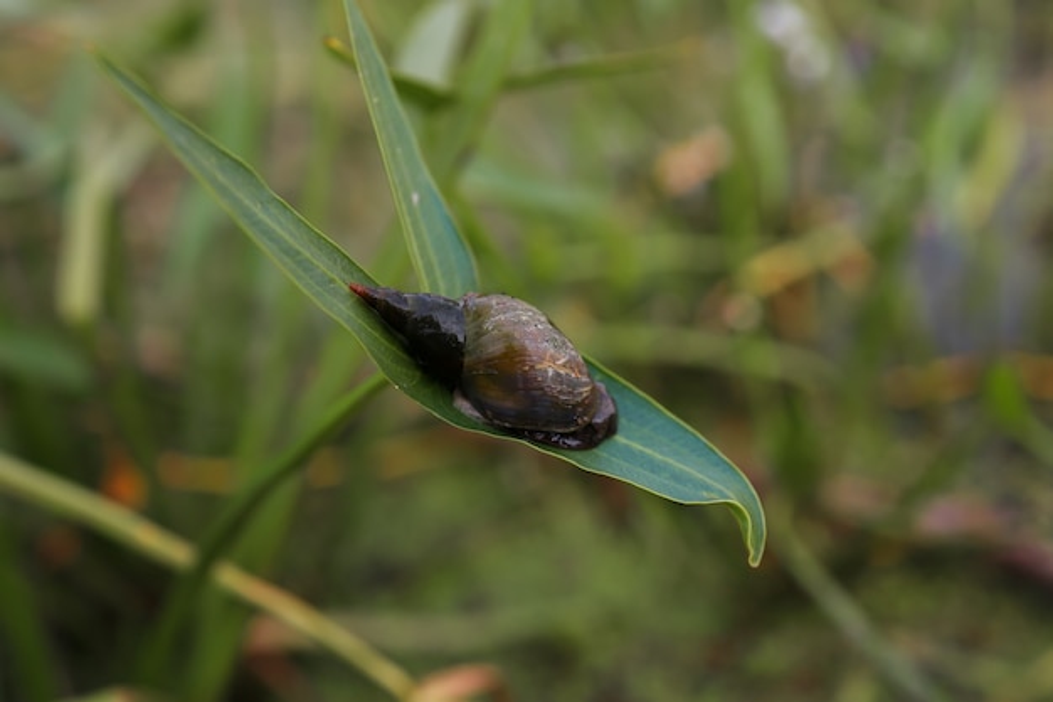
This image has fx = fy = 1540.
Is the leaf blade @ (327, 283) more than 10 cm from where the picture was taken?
yes
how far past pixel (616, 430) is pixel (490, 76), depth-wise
6.3 cm
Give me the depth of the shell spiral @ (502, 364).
25.0 cm
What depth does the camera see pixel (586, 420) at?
24.9 cm
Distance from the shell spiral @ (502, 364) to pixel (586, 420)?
1.6 cm
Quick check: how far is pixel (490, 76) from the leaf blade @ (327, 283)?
9.5 cm
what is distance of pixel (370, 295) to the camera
23.7 cm
